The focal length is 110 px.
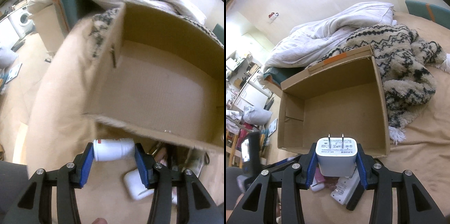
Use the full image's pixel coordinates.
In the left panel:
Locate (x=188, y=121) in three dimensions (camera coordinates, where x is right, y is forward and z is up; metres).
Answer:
(0.155, 0.173, -0.017)

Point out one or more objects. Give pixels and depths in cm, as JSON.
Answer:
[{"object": "white plastic bottle", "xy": [114, 151], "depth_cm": 10.1}, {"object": "open cardboard box", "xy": [158, 90], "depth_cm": 18.1}]

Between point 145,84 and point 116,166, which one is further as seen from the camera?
point 145,84

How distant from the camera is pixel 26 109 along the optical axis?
2.306ft

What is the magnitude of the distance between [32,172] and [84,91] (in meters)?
0.204

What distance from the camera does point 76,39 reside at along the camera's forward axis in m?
0.273

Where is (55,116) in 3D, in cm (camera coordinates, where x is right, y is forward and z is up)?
(-11.1, 18.6, -0.7)

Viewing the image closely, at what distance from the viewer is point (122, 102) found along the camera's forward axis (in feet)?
0.602

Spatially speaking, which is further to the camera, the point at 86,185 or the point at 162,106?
the point at 162,106

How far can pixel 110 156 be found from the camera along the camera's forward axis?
0.330ft

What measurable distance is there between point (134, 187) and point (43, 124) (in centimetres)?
20.3

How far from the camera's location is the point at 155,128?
6.89 inches

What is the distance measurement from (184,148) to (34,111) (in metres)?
0.327

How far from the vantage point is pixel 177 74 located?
0.180 m

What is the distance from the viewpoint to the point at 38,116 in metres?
0.189

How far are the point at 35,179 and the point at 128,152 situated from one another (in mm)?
91

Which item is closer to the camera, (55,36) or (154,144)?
(154,144)

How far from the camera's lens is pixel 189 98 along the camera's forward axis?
176 mm
